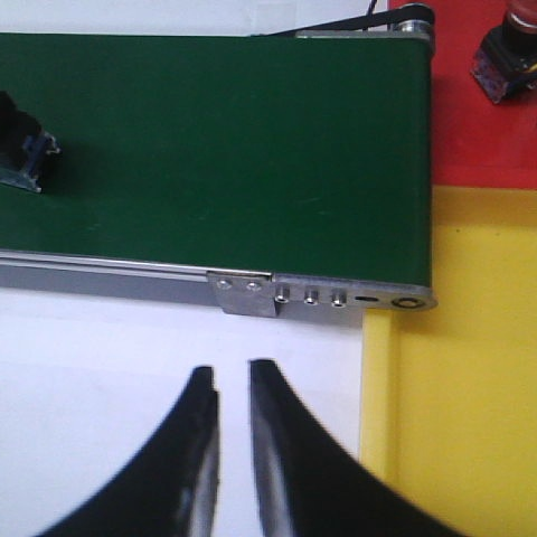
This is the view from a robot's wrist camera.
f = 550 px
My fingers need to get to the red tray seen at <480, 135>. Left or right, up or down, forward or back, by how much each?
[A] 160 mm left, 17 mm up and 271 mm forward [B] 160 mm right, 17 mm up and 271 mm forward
[B] 160 mm right, 17 mm up and 271 mm forward
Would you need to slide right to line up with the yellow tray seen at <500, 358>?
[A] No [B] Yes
[B] Yes
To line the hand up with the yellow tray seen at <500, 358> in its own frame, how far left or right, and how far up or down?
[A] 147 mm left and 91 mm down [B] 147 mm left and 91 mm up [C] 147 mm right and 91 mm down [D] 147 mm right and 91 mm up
[C] 147 mm right and 91 mm down
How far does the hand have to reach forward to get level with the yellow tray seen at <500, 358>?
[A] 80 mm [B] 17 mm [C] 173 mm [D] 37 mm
[C] 173 mm
